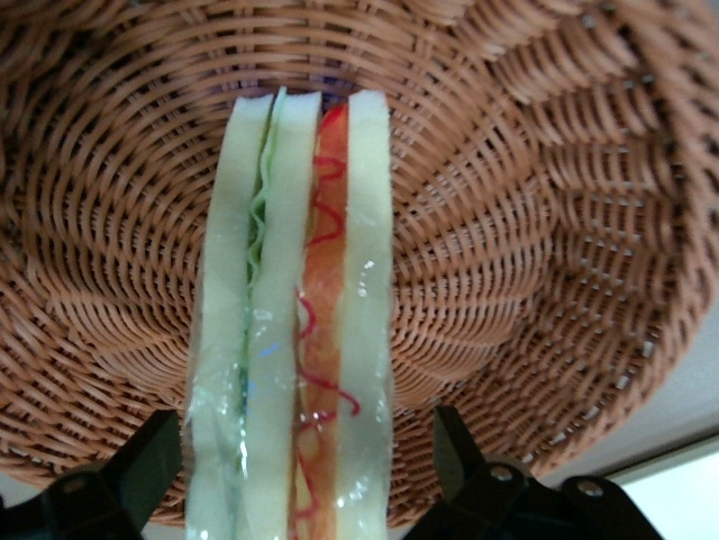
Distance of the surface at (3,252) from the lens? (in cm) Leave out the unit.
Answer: 16.6
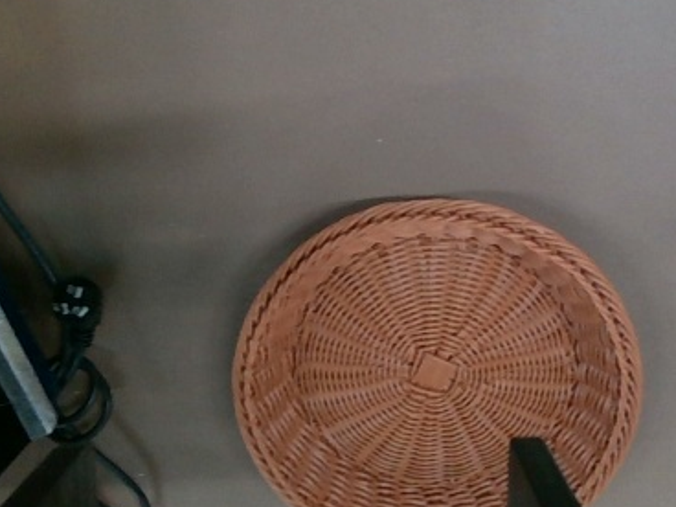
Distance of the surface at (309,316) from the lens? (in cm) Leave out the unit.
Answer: 54.8
